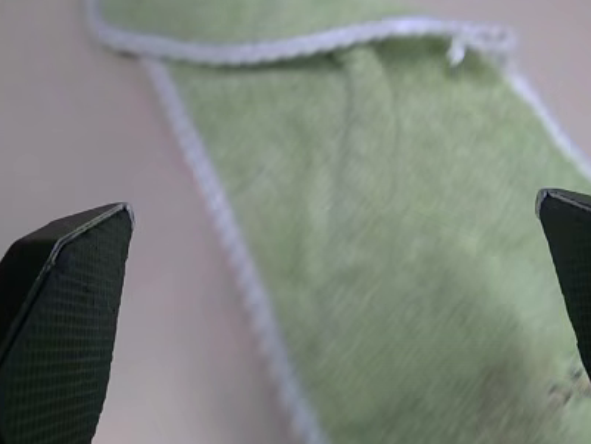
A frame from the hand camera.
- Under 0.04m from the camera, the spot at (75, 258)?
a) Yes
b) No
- b
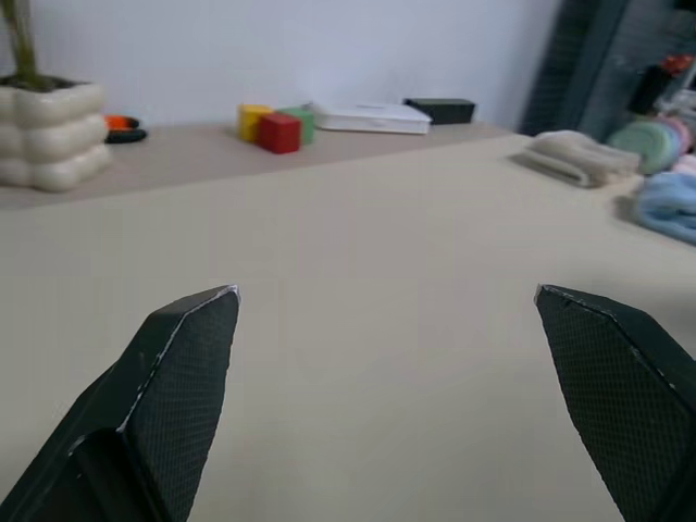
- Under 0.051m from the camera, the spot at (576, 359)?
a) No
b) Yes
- a
